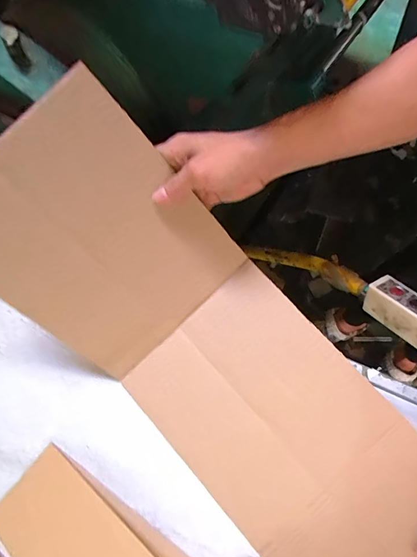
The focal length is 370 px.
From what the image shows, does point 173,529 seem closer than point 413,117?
No

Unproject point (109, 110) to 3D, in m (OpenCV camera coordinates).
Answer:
(-0.085, -0.153, 0.397)

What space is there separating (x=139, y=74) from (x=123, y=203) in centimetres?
30.6

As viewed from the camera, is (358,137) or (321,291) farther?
(321,291)

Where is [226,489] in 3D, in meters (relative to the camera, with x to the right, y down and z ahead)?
(0.026, 0.249, 0.405)

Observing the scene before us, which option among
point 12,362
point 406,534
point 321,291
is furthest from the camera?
point 321,291

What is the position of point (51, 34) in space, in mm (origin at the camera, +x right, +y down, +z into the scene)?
(-192, -310, 575)

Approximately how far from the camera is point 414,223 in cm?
130.2

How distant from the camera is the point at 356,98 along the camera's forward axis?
1.176 feet

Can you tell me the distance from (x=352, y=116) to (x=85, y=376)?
1.410 feet

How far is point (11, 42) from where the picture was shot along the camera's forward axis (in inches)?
20.51

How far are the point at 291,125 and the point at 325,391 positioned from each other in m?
0.298

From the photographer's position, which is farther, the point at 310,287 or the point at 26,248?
the point at 310,287

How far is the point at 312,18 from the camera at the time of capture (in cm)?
30.2

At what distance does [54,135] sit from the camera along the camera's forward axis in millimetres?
393

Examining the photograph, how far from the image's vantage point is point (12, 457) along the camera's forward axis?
1.522 ft

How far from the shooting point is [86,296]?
44.1 centimetres

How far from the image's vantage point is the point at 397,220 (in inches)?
51.37

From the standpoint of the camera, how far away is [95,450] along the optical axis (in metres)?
0.448

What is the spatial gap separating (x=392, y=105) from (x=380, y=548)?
0.461m

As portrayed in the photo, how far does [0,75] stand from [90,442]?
1.556 ft

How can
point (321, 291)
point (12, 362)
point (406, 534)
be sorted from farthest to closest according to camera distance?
1. point (321, 291)
2. point (12, 362)
3. point (406, 534)

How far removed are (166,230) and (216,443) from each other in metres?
0.255
